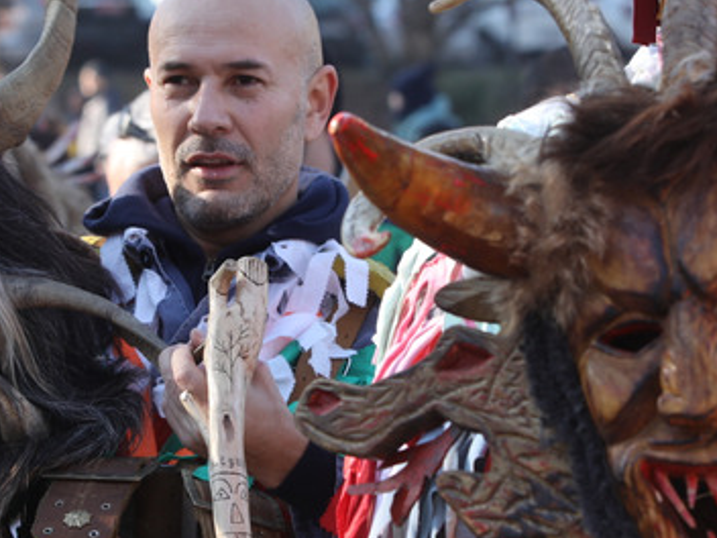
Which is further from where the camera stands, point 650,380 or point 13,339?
point 13,339

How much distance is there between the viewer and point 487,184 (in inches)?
90.4

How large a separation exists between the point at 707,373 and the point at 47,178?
12.1ft

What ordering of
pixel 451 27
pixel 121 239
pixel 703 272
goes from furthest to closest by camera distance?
pixel 451 27 → pixel 121 239 → pixel 703 272

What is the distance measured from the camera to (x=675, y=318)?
2154mm

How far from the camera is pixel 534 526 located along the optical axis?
7.37 feet

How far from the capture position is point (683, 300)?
2.15m

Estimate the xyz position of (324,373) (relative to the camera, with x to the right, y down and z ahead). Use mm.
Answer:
(-55, 171, 3209)

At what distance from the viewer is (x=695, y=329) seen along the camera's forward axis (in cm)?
214

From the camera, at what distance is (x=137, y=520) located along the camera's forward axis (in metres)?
3.22

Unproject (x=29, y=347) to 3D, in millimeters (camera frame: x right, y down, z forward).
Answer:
(-537, 128, 3205)

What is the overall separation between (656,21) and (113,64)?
2000cm

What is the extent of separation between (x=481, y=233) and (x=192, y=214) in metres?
1.37

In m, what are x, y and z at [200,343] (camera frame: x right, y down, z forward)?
(-0.24, 0.11, 2.95)

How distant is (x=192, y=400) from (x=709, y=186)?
0.94 metres

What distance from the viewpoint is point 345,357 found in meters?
3.28

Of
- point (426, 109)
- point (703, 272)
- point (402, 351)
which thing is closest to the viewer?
point (703, 272)

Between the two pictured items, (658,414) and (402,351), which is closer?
(658,414)

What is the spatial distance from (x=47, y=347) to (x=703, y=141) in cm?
142

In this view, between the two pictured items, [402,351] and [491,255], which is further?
[402,351]

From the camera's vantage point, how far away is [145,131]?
5927 mm

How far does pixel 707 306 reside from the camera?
2151mm

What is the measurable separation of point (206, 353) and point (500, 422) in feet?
1.77
